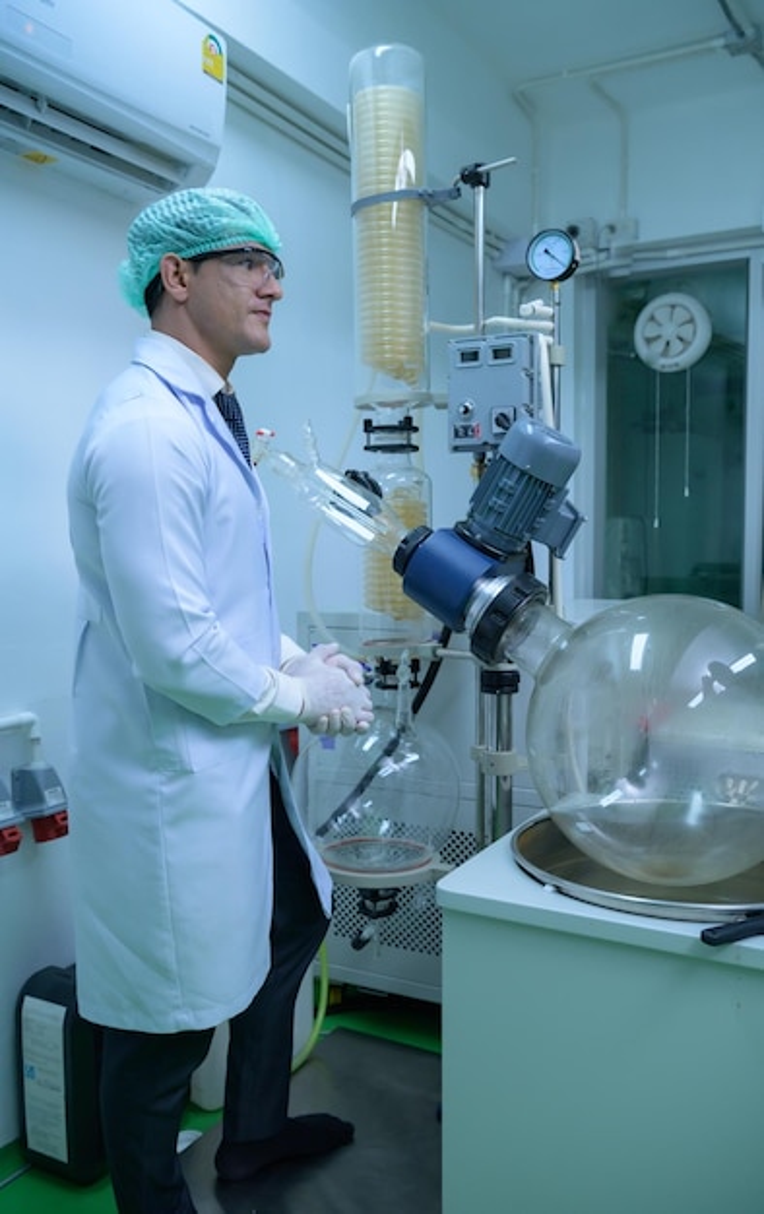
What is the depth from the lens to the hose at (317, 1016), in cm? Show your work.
Opposite edges: (326, 944), (296, 1071)
Actual size across the view: about 28.8 cm
Apparent size = sqrt((326 - 296)^2 + (1071 - 944)^2) = 130 px
Focal length: about 950 px
Distance = focal length * actual size / apparent size = 950 * 28.8 / 130 = 210.5 cm
